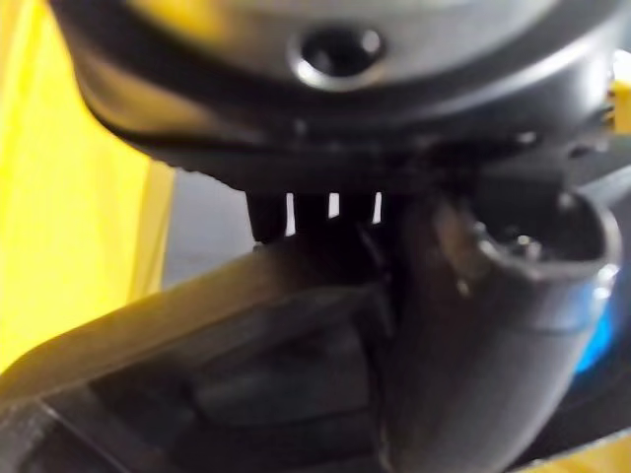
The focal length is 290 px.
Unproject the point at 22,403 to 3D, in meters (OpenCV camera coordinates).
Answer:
(-0.087, 0.041, 0.080)

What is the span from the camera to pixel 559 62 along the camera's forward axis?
0.127 feet

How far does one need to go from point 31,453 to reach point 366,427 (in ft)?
0.355

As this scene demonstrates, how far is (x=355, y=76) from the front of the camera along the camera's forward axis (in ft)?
0.147

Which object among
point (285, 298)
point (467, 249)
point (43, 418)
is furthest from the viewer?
point (43, 418)

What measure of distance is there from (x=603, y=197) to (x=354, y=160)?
0.243ft

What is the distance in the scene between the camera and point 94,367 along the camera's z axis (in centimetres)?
7.8

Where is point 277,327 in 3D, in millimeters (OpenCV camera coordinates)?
(-13, 17, 69)

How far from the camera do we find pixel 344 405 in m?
0.077

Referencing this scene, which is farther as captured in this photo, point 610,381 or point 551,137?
point 610,381

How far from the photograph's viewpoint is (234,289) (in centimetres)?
7.4

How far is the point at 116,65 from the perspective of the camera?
1.74 inches

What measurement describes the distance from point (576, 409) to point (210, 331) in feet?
0.429

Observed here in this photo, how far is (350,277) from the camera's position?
65 mm

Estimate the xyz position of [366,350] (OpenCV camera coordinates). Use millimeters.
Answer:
(9, 24, 75)

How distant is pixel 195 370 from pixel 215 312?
0.017 metres

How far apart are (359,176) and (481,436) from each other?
5.1 cm

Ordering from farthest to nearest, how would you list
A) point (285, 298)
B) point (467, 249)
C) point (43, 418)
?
1. point (43, 418)
2. point (285, 298)
3. point (467, 249)

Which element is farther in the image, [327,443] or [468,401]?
[327,443]

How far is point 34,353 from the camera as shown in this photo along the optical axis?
3.64 inches

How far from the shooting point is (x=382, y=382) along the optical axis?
7.2cm

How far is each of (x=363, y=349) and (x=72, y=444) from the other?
0.099 metres

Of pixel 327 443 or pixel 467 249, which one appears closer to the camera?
pixel 467 249
